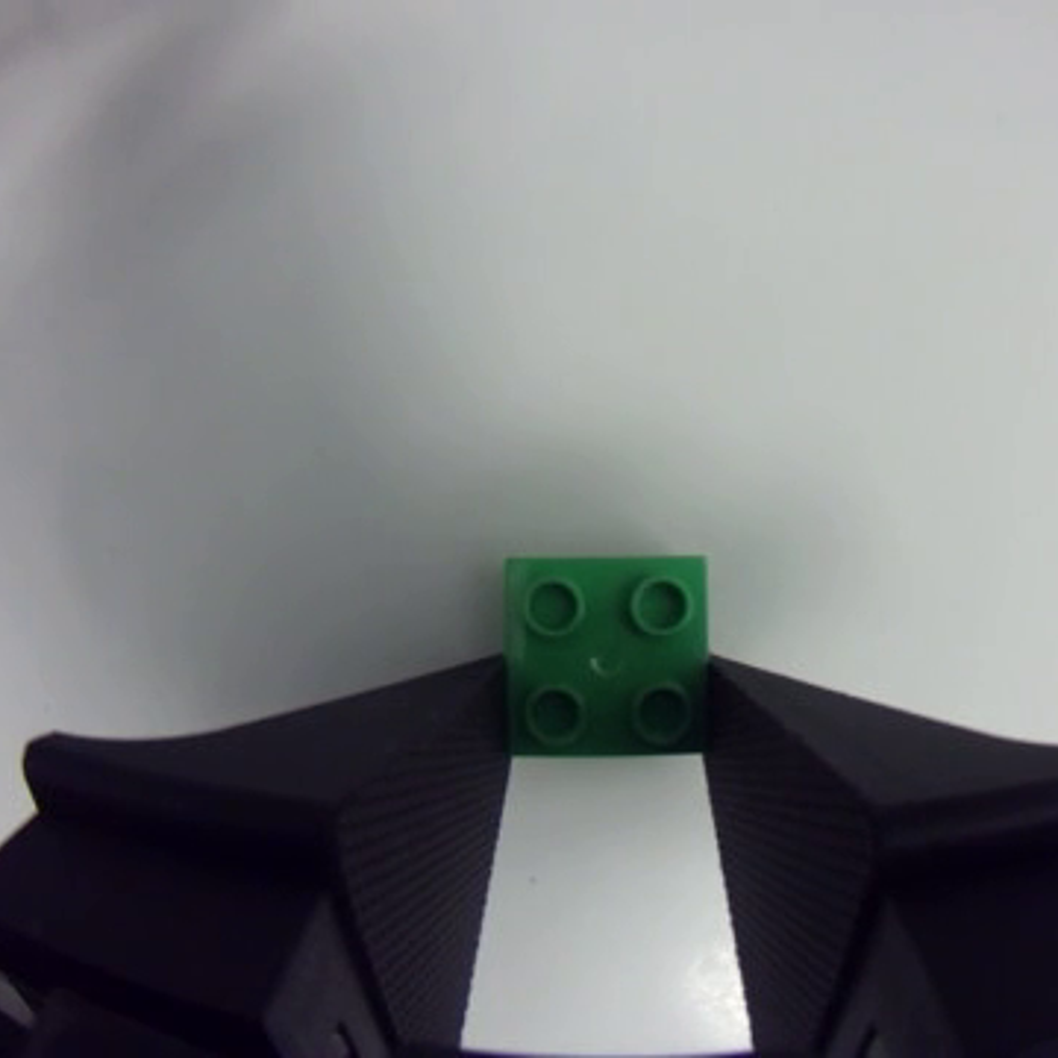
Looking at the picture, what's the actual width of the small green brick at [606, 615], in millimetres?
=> Approx. 32mm.
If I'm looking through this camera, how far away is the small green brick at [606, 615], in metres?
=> Approx. 0.106m.
